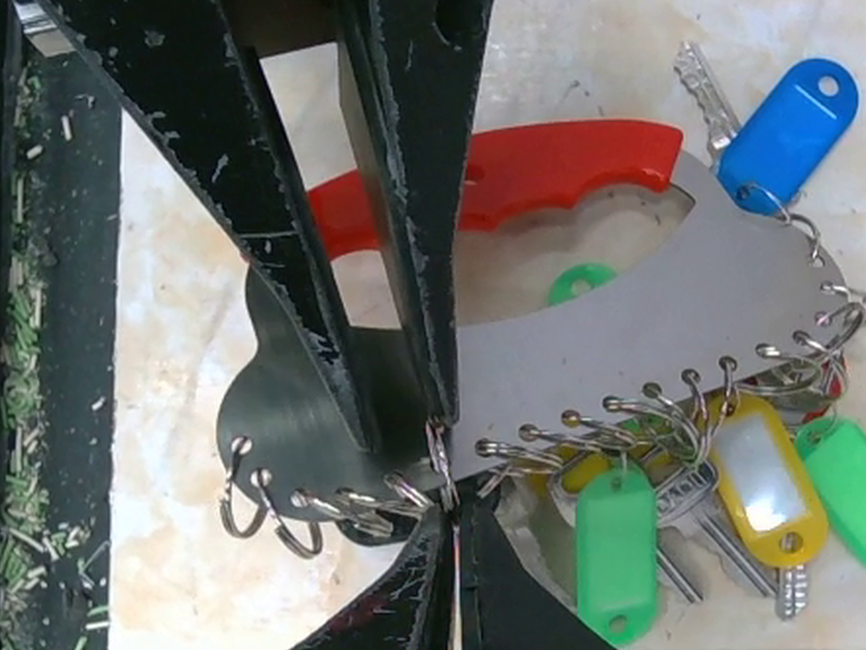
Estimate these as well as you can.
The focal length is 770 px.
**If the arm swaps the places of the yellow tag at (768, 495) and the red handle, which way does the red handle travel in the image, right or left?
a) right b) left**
a

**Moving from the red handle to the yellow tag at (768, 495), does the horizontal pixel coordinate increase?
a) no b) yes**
b

